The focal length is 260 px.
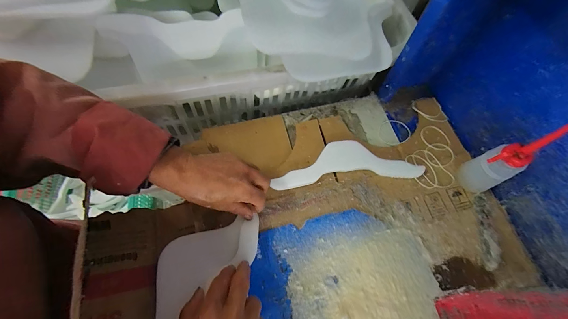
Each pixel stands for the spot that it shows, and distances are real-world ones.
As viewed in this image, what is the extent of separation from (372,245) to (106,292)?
0.375 meters

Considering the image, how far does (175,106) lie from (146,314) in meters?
0.321

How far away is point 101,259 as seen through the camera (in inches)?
13.79

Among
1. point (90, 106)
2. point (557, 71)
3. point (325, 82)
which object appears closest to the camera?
point (90, 106)

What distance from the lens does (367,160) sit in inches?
16.78

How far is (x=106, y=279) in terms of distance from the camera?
1.136 ft

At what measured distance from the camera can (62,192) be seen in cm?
97.2

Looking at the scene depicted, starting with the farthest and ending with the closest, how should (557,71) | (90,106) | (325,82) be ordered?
(325,82), (557,71), (90,106)

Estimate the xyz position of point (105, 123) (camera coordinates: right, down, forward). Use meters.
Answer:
(-0.194, -0.039, 0.278)

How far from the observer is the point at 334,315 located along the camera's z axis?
1.143 ft

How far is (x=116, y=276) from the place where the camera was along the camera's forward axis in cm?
35.2

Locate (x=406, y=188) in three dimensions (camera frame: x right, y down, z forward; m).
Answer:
(0.207, 0.049, 0.432)

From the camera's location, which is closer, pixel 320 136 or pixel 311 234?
pixel 311 234

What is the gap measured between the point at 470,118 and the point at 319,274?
38.7 centimetres

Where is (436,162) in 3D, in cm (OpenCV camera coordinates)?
(26.8, 0.6, 45.0)

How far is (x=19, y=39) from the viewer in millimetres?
340

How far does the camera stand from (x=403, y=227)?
1.319 ft

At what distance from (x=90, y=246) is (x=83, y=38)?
0.287m

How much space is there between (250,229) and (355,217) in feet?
0.541

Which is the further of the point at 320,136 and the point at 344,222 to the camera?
the point at 320,136

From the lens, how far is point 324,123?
473 millimetres

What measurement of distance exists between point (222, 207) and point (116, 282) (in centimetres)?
18.1
